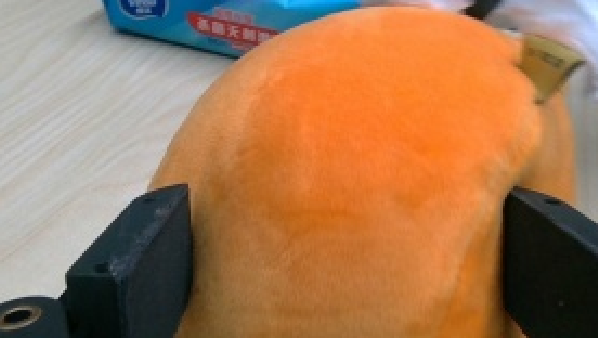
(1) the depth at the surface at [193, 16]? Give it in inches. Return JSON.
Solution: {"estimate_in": 11.4}
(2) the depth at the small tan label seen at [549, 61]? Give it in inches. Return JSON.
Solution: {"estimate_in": 3.7}
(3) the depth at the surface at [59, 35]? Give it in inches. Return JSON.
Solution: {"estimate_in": 12.3}
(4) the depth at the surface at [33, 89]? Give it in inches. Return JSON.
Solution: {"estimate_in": 10.5}
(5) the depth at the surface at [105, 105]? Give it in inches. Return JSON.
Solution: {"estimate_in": 10.4}
